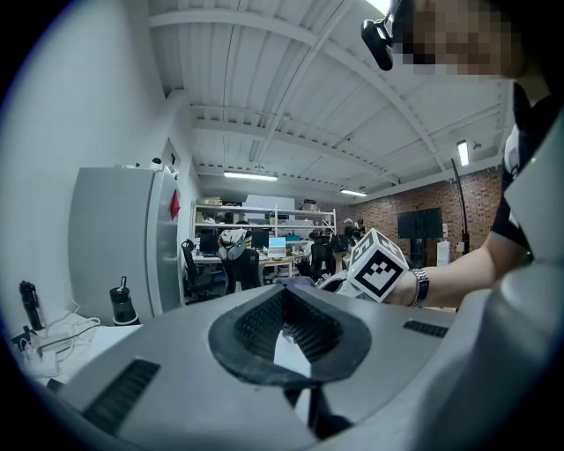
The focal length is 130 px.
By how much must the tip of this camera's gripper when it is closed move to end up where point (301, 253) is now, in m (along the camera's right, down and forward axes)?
(0.458, 0.732, 3.042)

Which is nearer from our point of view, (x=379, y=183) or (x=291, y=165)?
(x=291, y=165)

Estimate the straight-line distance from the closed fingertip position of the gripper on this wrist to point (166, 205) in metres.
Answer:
0.791

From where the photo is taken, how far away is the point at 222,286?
199.9cm

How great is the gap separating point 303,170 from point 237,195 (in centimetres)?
210.8

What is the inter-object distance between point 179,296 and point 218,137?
2487mm

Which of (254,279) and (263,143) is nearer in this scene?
(254,279)

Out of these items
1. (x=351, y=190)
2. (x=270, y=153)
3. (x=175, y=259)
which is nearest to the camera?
(x=175, y=259)

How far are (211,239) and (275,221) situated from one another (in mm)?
1572

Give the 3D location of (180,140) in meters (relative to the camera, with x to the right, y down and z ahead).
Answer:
(-1.274, -1.003, 1.269)

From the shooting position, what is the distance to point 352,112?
1486 millimetres

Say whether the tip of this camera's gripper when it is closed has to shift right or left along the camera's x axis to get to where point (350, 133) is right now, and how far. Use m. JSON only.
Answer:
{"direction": "right", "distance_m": 1.175}

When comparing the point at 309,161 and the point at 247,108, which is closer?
the point at 247,108

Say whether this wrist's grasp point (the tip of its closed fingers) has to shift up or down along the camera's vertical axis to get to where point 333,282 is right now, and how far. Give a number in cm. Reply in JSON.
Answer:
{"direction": "down", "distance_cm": 7.4}

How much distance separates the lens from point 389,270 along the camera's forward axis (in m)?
0.144

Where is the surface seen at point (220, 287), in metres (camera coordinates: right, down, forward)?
(-1.021, 1.108, 1.957)

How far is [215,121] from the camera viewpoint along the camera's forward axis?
5.401 ft

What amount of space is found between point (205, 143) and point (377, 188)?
523.3 centimetres

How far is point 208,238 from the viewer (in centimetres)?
261.9

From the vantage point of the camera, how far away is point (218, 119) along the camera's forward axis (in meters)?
1.645

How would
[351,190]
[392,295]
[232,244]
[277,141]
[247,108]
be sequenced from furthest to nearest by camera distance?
[351,190], [277,141], [247,108], [232,244], [392,295]

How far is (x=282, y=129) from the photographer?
77.63 inches

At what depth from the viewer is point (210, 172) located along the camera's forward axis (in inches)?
119.55

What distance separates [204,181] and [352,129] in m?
3.613

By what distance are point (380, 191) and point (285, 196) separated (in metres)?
3.303

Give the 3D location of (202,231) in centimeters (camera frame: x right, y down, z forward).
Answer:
(-206.5, 26.8, 312.9)

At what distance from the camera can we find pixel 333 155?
2.430 metres
